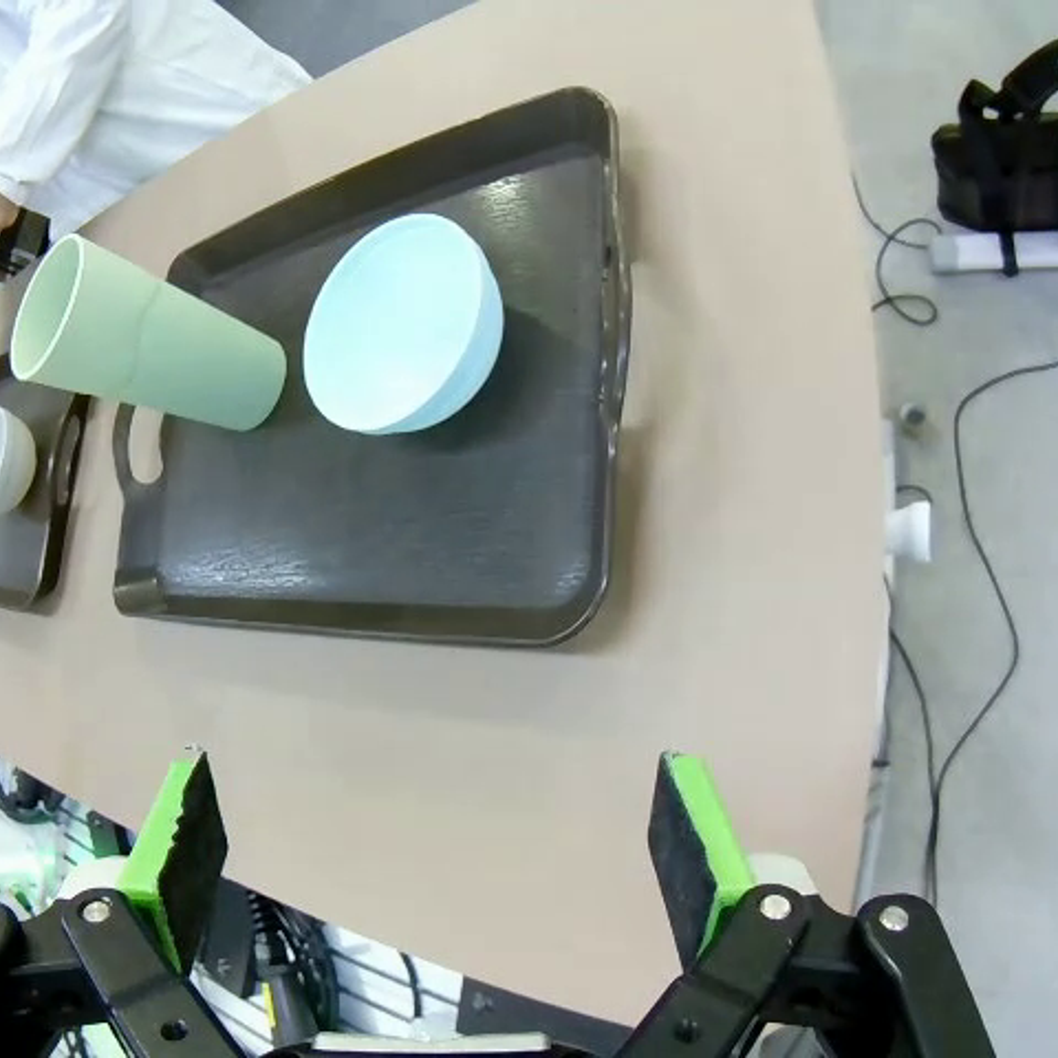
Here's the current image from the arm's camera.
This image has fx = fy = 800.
will need to grip the pale green cup, how wide is it
Report lengths in inches. Tell me briefly. Something like 2.8 inches.
How far back from the lens is the tray located at (461, 530)? Report lengths in inches. Answer in a sentence. Its depth is about 15.6 inches.
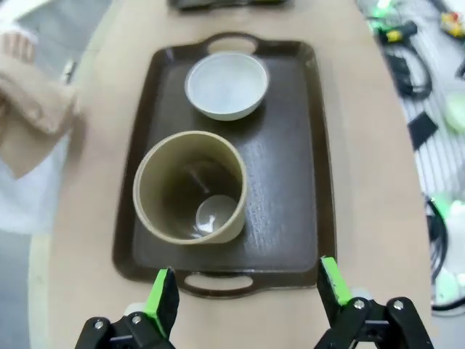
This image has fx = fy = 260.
will need to grip the white bowl located at (227, 83), how wide is it
Report lengths in inches. Tell me briefly. Something like 4.6 inches.
How far back from the lens is the tan cup? Report lengths in inches. Answer in a sentence. Its depth is about 10.9 inches.
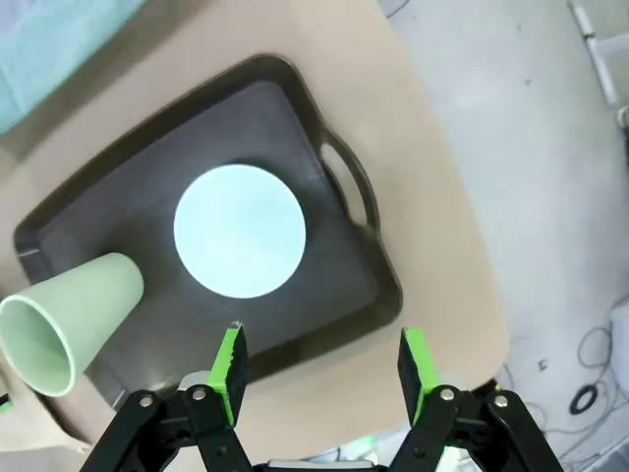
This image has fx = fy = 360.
will need to grip the light blue bowl, how wide is it
Report lengths in inches. Tell me briefly. Something like 4.5 inches.
How far back from the lens is the light blue bowl? Report lengths in inches. Answer in a sentence. Its depth is about 11.9 inches.
